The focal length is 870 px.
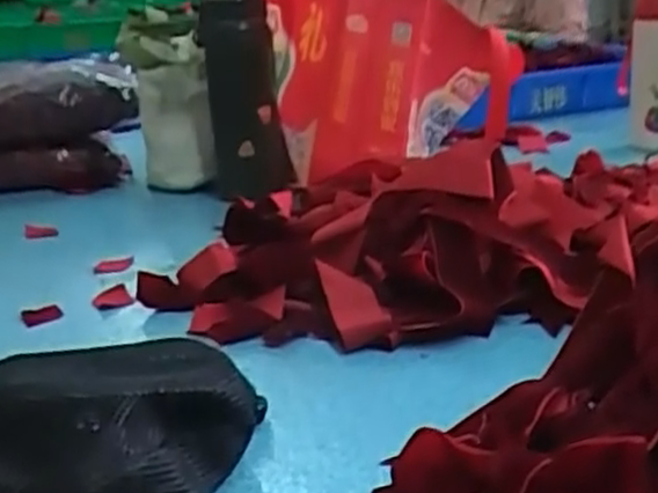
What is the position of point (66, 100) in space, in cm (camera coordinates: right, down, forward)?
(-31.5, -17.6, 104.5)

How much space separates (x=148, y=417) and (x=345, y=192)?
386mm

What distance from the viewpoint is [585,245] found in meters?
0.734

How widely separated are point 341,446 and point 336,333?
0.145 metres

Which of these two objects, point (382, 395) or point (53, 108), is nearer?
point (382, 395)

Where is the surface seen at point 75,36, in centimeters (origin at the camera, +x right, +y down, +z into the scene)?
(-49.3, -40.9, 169.4)

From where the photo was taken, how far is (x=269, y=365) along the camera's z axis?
638mm

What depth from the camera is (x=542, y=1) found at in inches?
84.19

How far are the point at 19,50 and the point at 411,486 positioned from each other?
1.627 metres

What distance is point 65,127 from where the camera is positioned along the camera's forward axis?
42.38 inches

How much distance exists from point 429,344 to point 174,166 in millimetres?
522

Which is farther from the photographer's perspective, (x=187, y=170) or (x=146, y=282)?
(x=187, y=170)

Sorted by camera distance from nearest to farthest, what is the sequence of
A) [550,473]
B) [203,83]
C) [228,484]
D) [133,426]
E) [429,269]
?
[550,473] < [133,426] < [228,484] < [429,269] < [203,83]

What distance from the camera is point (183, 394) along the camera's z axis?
0.474 meters

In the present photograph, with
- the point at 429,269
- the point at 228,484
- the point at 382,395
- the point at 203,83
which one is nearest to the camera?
the point at 228,484

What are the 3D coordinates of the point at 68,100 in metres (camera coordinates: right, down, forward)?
(-0.312, -0.176, 1.043)

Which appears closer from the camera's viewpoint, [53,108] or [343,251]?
[343,251]

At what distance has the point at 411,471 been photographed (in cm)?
37.5

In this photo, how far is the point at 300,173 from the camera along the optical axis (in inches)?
39.62

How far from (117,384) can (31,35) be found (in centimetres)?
140.8

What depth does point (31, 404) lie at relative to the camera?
443 mm

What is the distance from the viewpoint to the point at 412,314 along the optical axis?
65.0 cm

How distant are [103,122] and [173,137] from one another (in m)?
0.095
